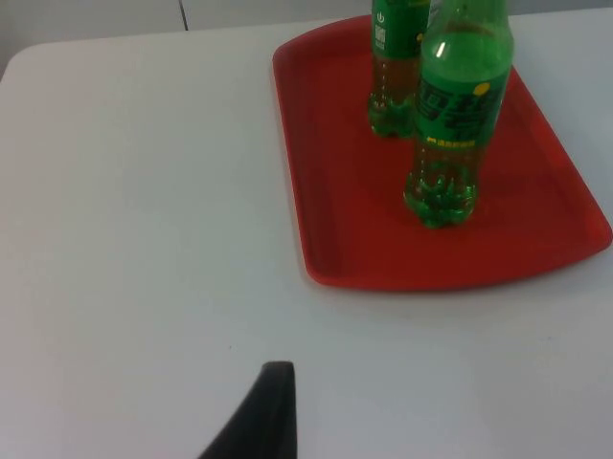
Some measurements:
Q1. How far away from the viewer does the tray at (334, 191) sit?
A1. 542 millimetres

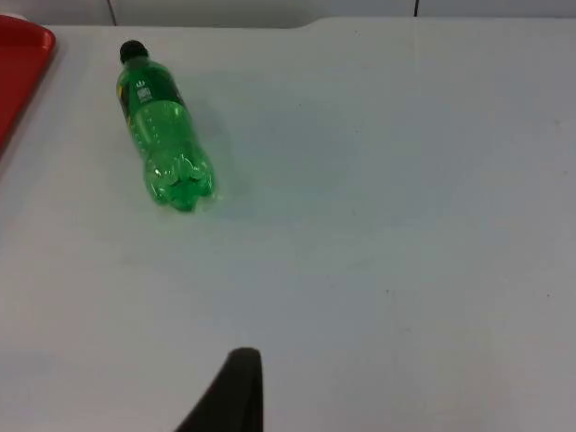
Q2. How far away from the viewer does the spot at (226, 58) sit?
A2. 691 millimetres

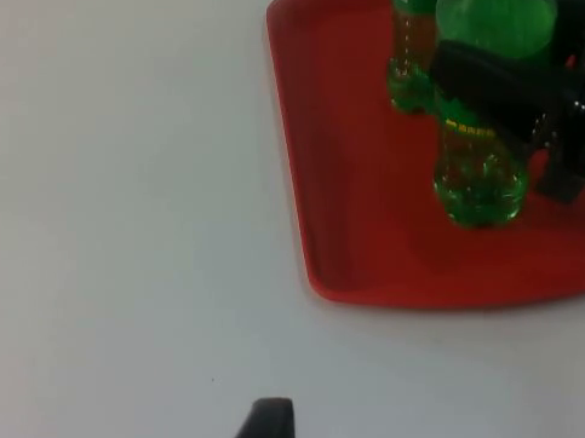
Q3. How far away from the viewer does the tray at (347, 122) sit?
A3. 586 millimetres

